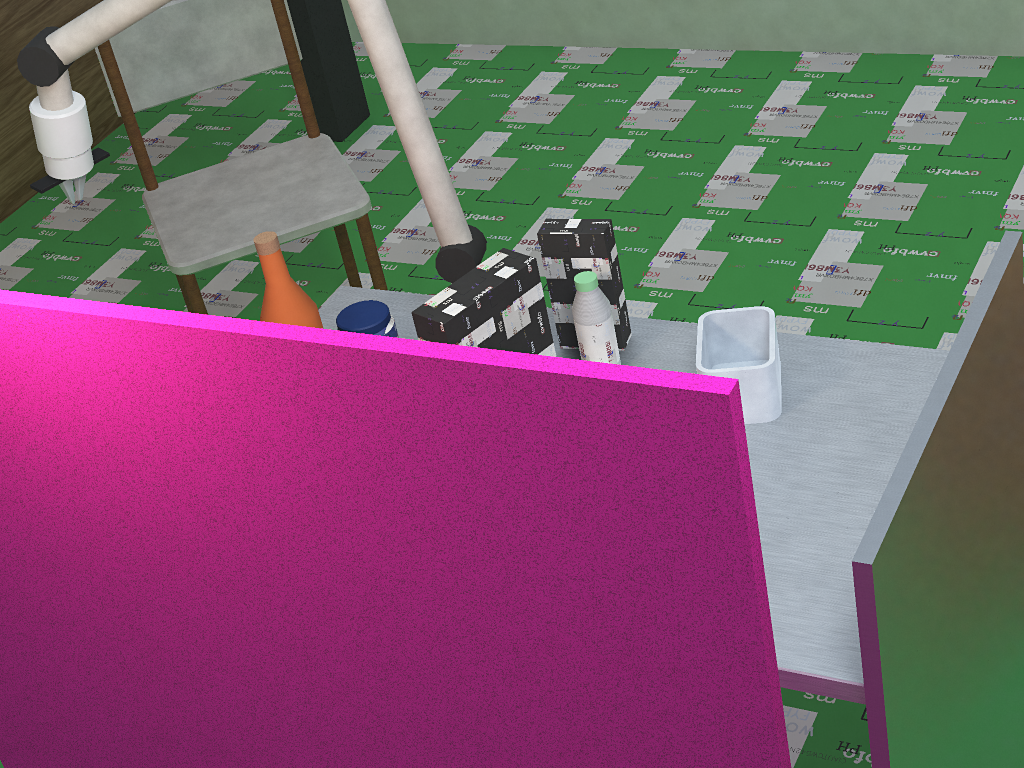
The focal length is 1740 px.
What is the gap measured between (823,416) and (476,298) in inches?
17.93

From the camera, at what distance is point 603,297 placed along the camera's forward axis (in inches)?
89.39

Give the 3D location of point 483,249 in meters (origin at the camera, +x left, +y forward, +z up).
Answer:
(0.039, 2.379, 0.184)

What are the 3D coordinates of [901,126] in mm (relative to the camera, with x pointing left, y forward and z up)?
(-990, 4430, 655)

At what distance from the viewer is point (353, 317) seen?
236.2 centimetres

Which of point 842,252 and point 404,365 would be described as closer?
point 404,365

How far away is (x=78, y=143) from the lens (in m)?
2.371

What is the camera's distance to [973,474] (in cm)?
201.3

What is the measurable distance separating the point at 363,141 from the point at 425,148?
8.915 feet

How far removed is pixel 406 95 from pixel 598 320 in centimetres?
38.1

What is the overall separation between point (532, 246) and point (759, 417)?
2.152 m

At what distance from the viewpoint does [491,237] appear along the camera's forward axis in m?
4.352

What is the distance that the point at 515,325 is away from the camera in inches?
87.81

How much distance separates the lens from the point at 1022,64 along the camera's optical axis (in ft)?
15.044

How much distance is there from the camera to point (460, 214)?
2.335 metres

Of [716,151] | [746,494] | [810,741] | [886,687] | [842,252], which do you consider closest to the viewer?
[746,494]

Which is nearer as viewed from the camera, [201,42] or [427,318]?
[427,318]
